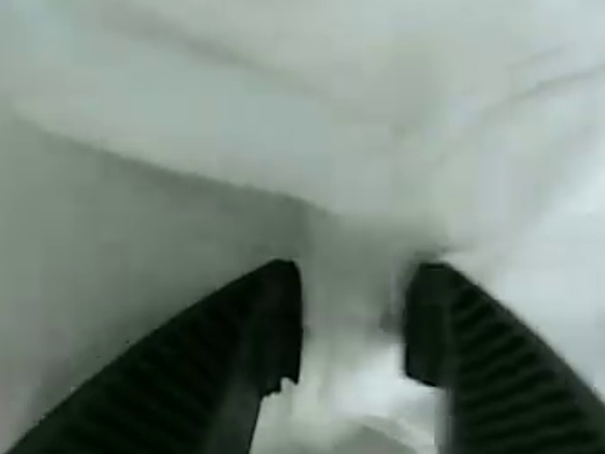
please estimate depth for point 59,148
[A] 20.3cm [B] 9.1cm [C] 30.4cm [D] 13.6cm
[D]
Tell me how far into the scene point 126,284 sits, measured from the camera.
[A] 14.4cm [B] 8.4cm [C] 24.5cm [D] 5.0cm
[A]
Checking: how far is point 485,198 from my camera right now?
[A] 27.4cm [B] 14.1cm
[B]
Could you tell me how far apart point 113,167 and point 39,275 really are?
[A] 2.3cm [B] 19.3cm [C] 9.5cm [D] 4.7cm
[A]
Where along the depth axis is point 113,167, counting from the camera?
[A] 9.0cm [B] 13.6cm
[B]
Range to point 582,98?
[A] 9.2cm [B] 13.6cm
[B]
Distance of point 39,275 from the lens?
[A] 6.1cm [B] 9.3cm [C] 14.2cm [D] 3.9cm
[C]
